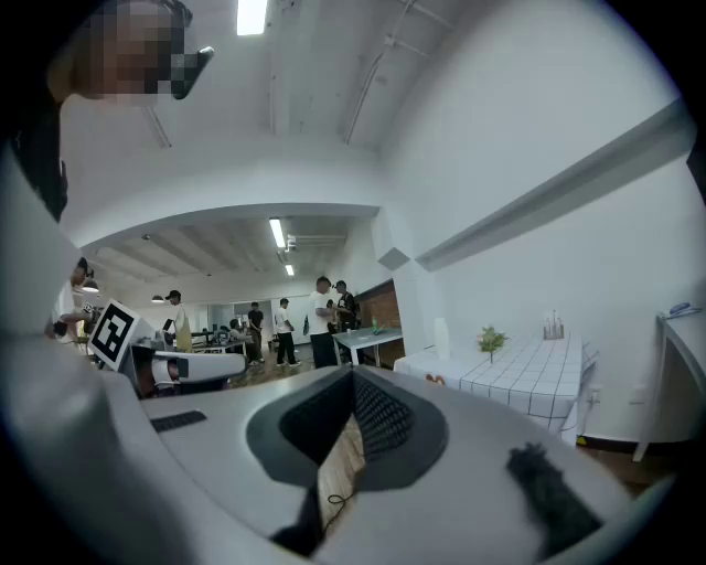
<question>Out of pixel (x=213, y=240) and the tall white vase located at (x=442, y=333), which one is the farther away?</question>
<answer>Pixel (x=213, y=240).</answer>
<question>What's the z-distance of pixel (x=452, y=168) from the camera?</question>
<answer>0.96 m.</answer>
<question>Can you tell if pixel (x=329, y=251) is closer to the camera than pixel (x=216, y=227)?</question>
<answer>No.</answer>
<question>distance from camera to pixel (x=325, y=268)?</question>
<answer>6.53 m.</answer>
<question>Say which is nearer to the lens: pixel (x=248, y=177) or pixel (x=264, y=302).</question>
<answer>Pixel (x=248, y=177).</answer>
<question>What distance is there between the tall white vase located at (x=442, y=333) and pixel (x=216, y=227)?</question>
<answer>4.72 m.</answer>
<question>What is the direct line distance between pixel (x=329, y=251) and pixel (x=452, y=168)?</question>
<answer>4.30 m.</answer>
